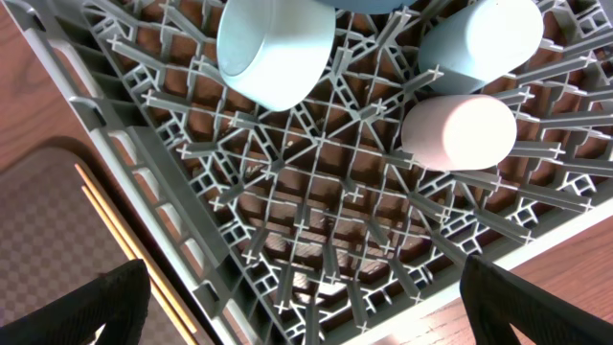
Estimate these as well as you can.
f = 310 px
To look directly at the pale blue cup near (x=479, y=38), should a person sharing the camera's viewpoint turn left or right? Right.
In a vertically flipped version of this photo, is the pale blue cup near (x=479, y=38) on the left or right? Right.
